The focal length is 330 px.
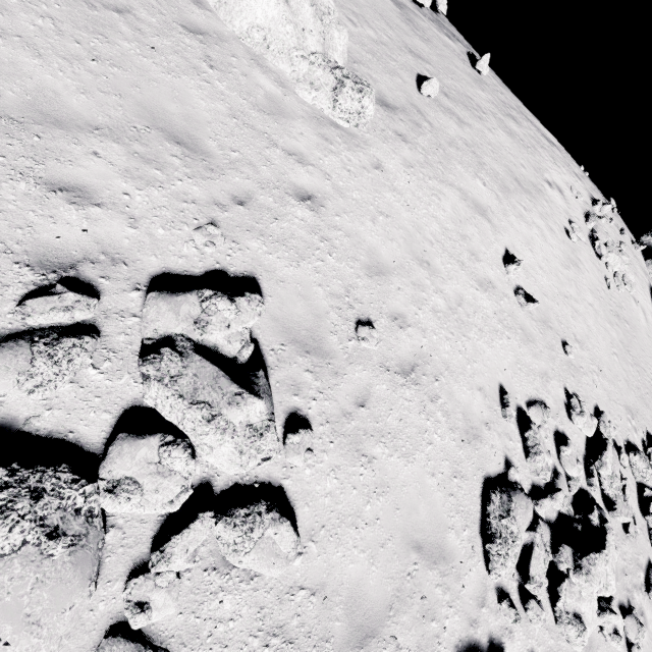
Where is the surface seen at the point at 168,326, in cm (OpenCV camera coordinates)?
(-199, 1, 412)

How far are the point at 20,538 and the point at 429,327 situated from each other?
713cm

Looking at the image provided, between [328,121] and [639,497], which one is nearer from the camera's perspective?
[328,121]

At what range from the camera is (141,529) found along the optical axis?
3557 millimetres

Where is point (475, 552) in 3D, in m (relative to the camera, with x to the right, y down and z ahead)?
(2.78, 4.23, 6.08)

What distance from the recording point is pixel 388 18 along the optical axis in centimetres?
1199

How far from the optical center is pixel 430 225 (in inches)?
349

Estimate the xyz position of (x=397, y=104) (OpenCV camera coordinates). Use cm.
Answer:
(225, -693, 1020)

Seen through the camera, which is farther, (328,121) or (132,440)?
(328,121)

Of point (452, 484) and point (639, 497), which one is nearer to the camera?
point (452, 484)

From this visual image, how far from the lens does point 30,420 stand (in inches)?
132

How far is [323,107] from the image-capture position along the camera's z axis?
26.3 feet

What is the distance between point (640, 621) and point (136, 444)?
13.0 meters

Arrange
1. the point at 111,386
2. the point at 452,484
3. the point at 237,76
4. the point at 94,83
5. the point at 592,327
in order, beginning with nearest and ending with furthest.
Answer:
the point at 111,386 → the point at 94,83 → the point at 452,484 → the point at 237,76 → the point at 592,327

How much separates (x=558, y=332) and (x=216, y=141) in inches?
463

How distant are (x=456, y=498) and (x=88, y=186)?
8.00 m

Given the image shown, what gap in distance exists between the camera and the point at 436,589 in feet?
17.6

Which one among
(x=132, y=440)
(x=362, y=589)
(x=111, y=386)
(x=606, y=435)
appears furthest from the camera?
(x=606, y=435)

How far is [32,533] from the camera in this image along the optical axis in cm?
294

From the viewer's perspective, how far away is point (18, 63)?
179 inches

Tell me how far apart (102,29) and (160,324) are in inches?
216

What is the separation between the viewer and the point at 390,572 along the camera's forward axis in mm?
5008

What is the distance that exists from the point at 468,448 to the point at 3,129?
920 centimetres
